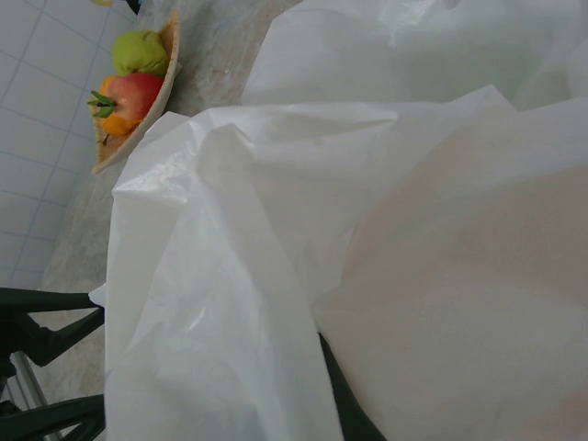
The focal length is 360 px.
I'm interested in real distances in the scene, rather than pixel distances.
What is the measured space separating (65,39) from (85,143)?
0.602 feet

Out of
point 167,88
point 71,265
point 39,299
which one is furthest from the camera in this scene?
point 71,265

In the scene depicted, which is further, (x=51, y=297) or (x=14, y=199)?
(x=14, y=199)

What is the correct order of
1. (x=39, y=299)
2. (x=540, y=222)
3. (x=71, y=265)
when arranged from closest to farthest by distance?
(x=540, y=222) → (x=39, y=299) → (x=71, y=265)

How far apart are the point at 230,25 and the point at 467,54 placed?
308mm

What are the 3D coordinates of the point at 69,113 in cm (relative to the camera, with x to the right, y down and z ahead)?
(-42.2, -19.9, 65.8)

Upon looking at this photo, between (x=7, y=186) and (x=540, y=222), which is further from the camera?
(x=7, y=186)

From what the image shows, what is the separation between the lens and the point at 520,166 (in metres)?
0.188

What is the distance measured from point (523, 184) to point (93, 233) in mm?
556

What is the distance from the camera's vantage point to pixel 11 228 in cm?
62.9

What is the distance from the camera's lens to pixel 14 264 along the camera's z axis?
25.27 inches

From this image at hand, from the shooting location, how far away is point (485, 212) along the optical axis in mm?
192

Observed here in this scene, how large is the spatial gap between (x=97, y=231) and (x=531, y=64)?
55.3 centimetres

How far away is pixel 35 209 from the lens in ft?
2.130

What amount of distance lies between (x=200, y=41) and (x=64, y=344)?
39.1 cm

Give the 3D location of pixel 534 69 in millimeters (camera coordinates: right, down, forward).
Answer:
(145, -93, 217)

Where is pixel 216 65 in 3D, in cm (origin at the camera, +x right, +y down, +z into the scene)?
(-9.8, -18.7, 43.0)

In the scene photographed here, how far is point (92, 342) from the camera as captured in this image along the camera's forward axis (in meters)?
0.462

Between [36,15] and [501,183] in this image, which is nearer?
[501,183]

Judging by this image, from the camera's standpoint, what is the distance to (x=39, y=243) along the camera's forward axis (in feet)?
2.177

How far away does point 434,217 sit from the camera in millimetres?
196

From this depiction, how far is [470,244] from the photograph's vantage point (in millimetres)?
194

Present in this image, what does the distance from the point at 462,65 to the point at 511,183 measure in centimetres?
9.3
